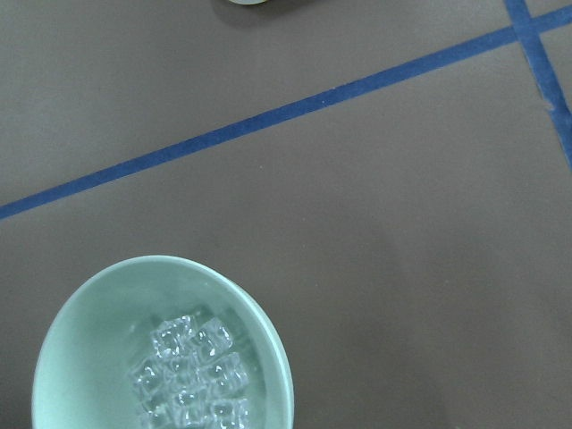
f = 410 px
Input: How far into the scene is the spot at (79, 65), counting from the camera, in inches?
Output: 12
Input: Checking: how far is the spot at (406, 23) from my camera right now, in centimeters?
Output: 24
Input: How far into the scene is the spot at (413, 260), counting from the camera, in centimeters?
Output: 22
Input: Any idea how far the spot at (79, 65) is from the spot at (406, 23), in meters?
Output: 0.23
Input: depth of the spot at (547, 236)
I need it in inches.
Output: 8
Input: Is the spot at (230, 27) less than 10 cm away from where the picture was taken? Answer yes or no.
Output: no
